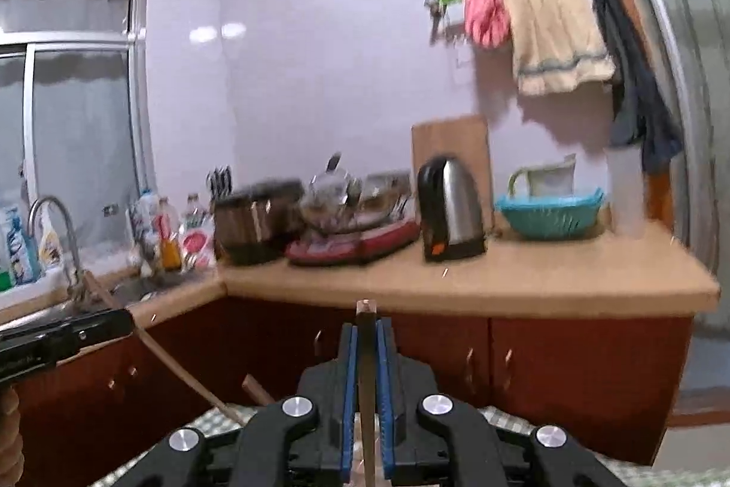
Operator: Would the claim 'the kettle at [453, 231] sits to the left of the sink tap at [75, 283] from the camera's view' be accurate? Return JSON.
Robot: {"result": "no"}
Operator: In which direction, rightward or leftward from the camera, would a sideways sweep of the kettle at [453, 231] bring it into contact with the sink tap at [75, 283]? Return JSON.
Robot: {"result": "leftward"}
